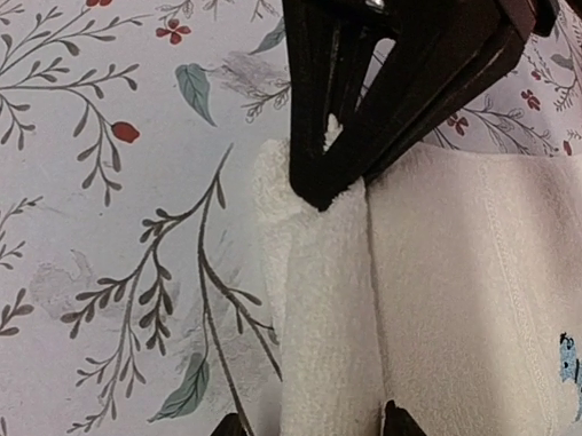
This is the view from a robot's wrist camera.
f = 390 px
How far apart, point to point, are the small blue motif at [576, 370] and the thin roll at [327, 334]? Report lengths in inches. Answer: Estimated: 5.2 inches.
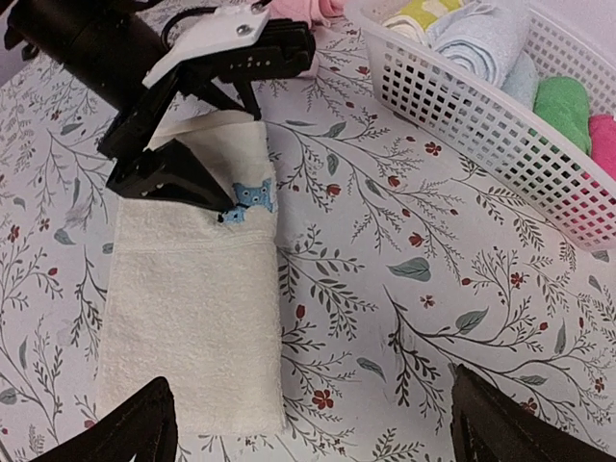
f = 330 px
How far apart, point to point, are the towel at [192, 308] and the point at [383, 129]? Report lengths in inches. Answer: Estimated: 9.0 inches.
